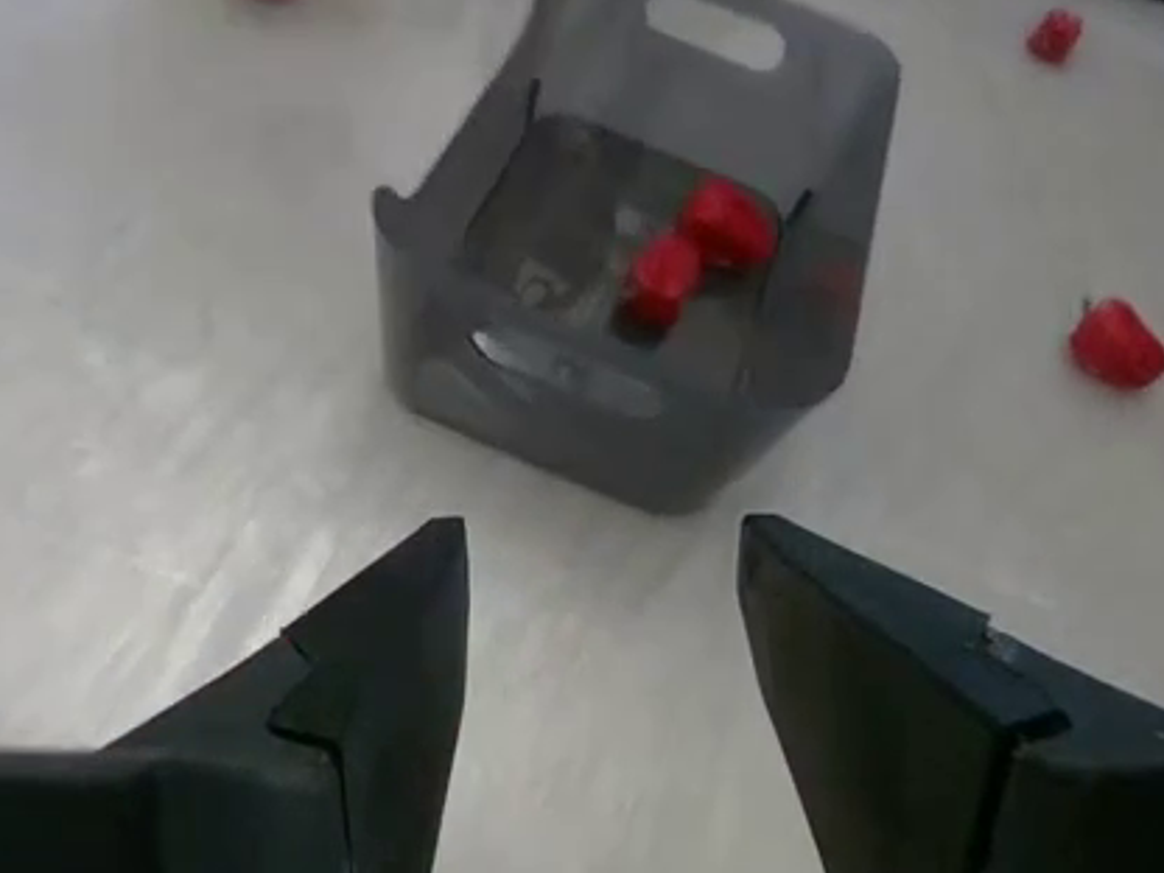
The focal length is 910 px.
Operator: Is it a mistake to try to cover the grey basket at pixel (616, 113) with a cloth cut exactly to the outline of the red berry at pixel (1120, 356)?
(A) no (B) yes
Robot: (B) yes
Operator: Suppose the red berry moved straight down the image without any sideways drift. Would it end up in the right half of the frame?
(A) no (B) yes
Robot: (B) yes
